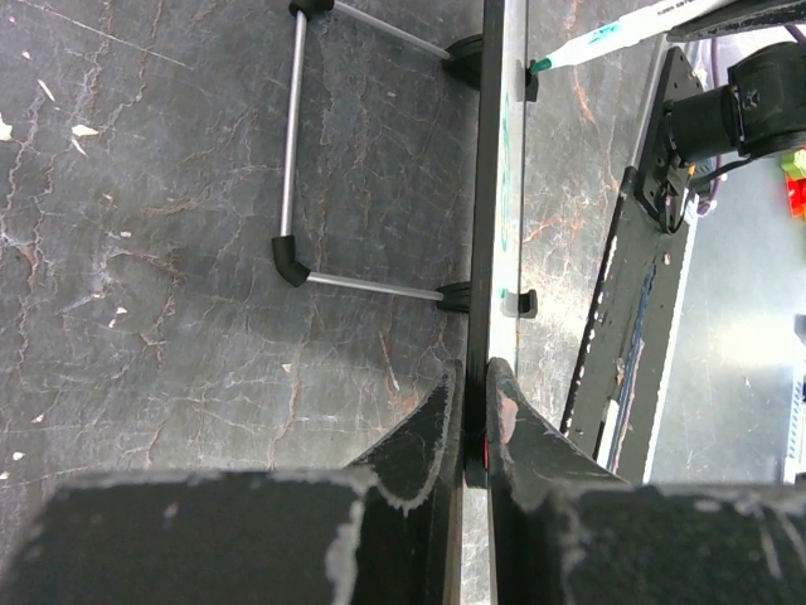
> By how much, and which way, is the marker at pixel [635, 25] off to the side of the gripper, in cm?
Right by 5.4 cm.
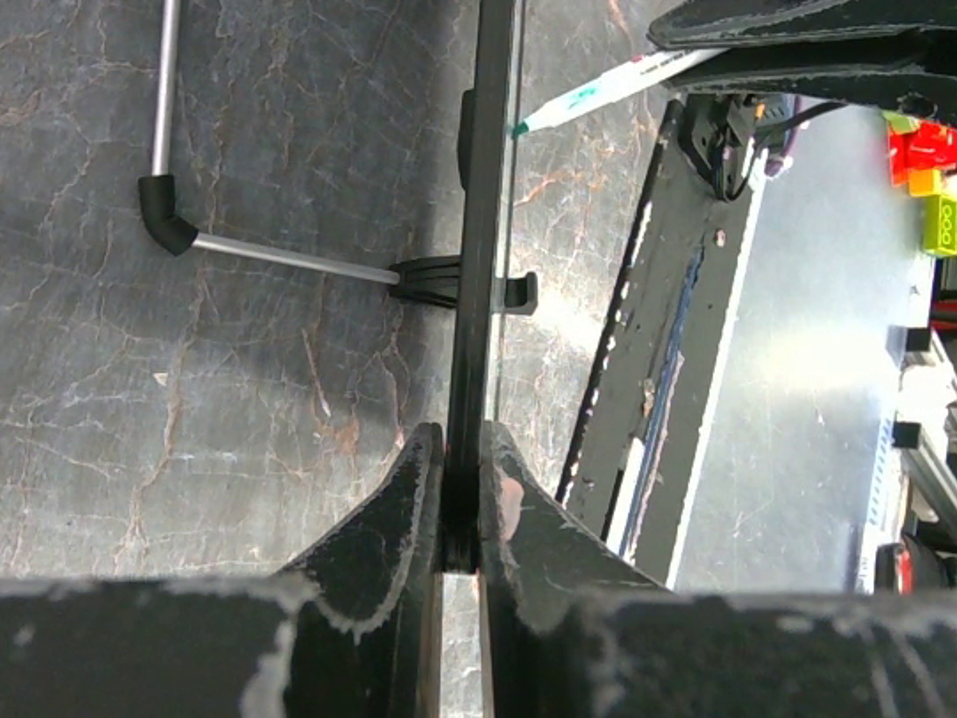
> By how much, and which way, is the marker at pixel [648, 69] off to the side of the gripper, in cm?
Right by 6.1 cm.
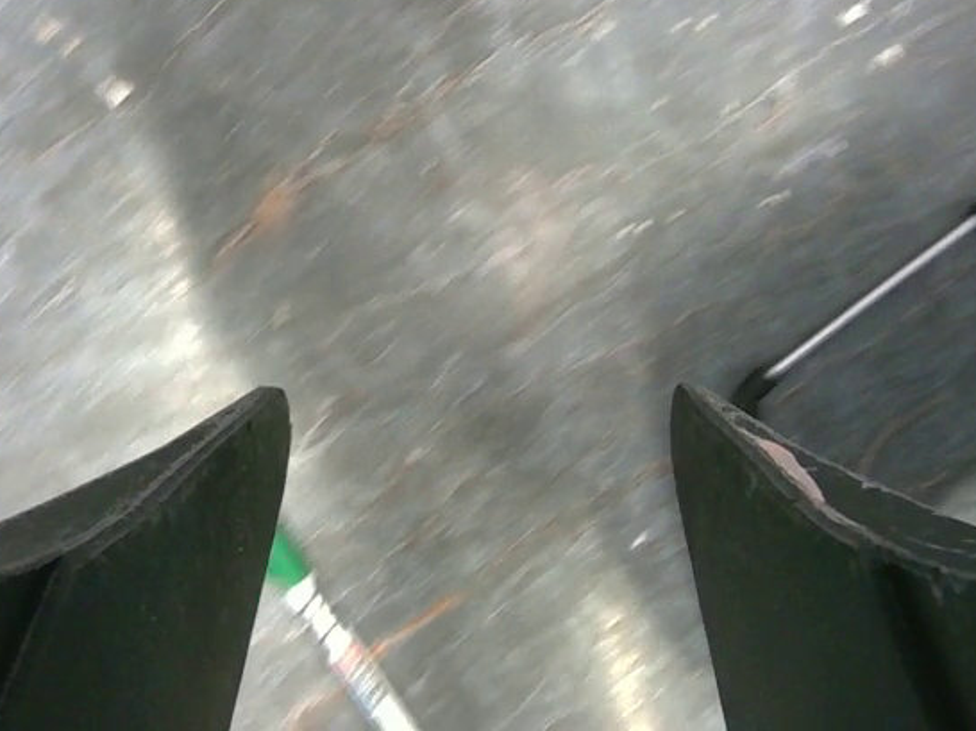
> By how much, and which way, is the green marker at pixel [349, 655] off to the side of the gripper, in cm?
Left by 5.1 cm.
